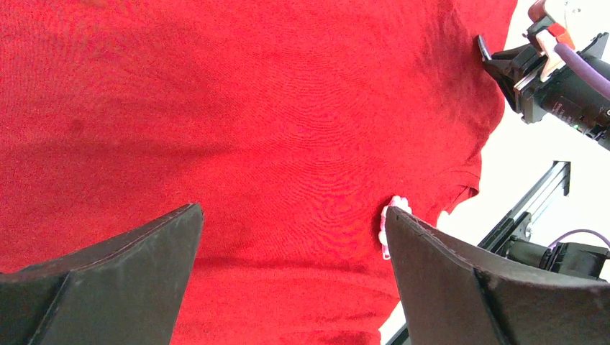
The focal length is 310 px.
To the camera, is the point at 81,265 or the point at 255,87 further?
the point at 255,87

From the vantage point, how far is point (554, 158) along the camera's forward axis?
0.648 meters

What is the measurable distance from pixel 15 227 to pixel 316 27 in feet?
0.783

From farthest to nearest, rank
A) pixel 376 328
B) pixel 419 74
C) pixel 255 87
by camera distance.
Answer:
pixel 376 328
pixel 419 74
pixel 255 87

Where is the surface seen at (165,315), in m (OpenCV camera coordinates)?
(-0.050, 0.050, 0.111)

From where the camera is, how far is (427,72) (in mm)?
350

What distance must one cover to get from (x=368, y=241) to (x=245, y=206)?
15.5 centimetres

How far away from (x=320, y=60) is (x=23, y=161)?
210mm

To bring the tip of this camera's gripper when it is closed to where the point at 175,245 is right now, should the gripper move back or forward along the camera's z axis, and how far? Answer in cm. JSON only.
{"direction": "back", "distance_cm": 3.0}

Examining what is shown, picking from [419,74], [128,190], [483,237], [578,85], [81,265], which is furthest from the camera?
[483,237]

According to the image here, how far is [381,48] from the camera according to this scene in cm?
30.1

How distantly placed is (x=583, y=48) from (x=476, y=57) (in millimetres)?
140

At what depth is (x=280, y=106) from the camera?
247 millimetres

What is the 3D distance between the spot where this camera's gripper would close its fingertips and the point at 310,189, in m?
0.130

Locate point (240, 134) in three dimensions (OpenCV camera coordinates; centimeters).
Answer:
(-4.6, -3.1, 23.1)

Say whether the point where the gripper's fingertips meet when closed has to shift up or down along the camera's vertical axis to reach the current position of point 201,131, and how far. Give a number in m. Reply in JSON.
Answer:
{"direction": "up", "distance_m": 0.048}

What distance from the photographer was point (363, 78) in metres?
0.294

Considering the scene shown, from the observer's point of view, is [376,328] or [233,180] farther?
[376,328]

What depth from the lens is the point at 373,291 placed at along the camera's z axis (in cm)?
35.5

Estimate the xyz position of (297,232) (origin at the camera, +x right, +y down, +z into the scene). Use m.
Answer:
(-0.005, 0.050, 0.277)

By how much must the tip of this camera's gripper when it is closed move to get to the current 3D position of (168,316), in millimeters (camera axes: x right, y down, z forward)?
(-45, 35, -35)

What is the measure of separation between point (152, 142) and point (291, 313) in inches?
7.61

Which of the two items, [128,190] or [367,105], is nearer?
[128,190]

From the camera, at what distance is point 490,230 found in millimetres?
529

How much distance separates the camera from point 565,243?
502mm

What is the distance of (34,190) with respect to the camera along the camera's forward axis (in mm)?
165

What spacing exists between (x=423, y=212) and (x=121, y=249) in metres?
0.361
